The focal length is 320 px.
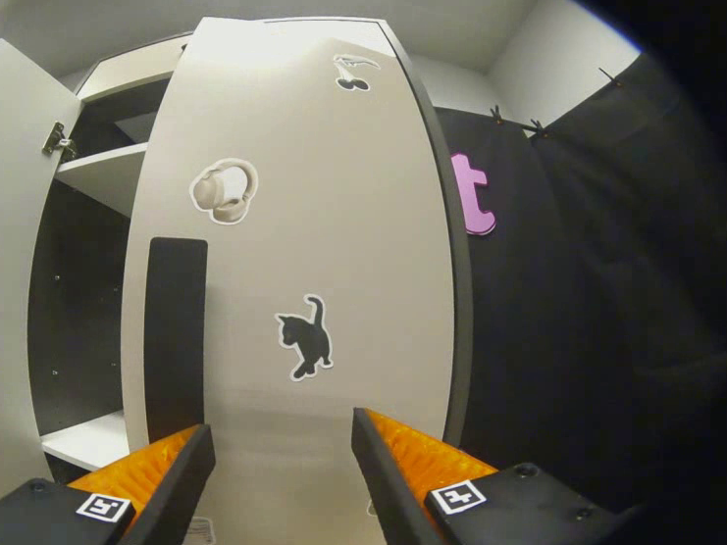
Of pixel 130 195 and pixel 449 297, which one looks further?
pixel 130 195

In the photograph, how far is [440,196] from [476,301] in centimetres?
61.4

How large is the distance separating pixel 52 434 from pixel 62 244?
339mm

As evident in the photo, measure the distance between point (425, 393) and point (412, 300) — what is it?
8.8 cm

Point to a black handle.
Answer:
(176, 339)

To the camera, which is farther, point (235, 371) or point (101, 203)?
point (101, 203)

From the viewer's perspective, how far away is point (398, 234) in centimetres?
26.1

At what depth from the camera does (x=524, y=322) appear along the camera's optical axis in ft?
2.710

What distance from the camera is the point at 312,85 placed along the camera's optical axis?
277mm

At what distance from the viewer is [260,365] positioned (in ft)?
0.699

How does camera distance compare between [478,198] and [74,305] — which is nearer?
[74,305]

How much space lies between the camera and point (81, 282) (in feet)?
1.137

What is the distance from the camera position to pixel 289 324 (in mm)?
224

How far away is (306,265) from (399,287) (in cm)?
7.7

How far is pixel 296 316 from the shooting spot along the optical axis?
22.7 cm

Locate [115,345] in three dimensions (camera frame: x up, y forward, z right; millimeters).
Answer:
(-159, 441, -461)

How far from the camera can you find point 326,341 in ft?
0.752

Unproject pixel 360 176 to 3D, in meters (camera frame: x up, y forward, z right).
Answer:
(0.094, 0.264, 0.001)
